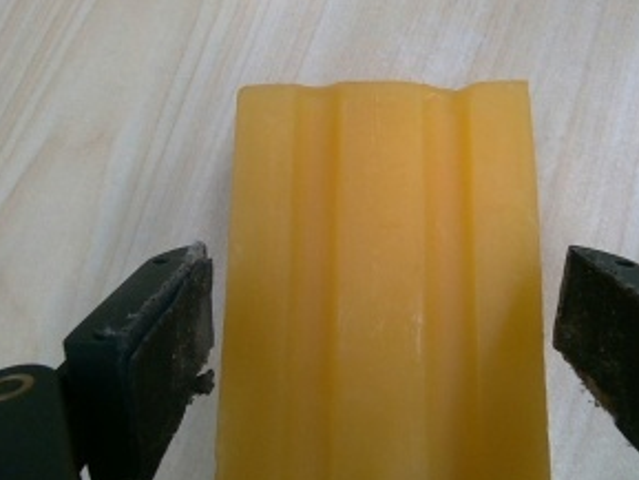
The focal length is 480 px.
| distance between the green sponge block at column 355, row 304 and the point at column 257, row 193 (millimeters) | No green sponge block in view |
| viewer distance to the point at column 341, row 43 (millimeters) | 151 |
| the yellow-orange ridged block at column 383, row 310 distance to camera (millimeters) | 104 |
